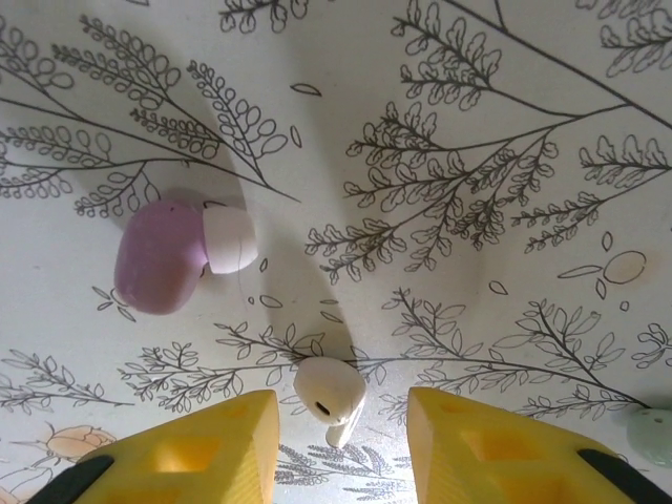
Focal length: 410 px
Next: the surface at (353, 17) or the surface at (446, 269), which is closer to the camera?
The closer one is the surface at (353, 17).

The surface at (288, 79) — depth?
0.066 m.

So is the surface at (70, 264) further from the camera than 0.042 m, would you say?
Yes.

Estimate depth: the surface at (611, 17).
0.063 m.

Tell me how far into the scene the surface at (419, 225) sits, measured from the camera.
Somewhere near 0.081 m.

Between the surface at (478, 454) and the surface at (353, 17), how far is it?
Approximately 0.076 m.

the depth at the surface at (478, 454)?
Approximately 0.072 m.

